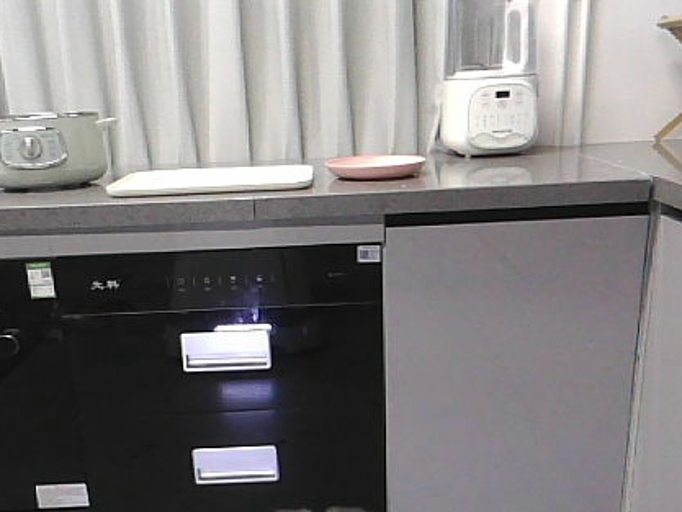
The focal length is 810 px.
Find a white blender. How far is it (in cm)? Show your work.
Location: (489, 105)
Edge pixels: (445, 78), (537, 78)
Size in pixels = 537 - 445 = 92 px
True size: about 19.6 cm
Depth = focal length * true size / size in pixels = 810 * 19.6 / 92 = 172.6 cm
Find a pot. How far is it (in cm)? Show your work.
Location: (43, 148)
Edge pixels: (35, 113), (39, 186)
Size in pixels = sqrt((39 - 35)^2 + (186 - 113)^2) = 73 px
True size: about 13.6 cm
Depth = focal length * true size / size in pixels = 810 * 13.6 / 73 = 150.9 cm
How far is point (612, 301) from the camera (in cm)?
147.9
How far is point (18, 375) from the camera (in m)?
1.526
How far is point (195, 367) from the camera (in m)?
1.527
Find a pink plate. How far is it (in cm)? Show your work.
Location: (391, 170)
Edge pixels: (327, 167), (421, 167)
Size in pixels = 421 - 327 = 94 px
True size: about 17.8 cm
Depth = focal length * true size / size in pixels = 810 * 17.8 / 94 = 153.4 cm
